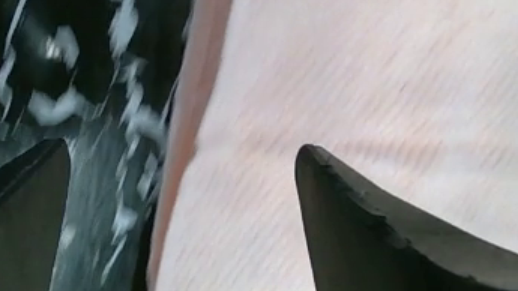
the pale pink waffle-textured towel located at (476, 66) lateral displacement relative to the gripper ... right: 12.1 centimetres
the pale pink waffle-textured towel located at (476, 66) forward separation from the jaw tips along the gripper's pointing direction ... 8.3 centimetres
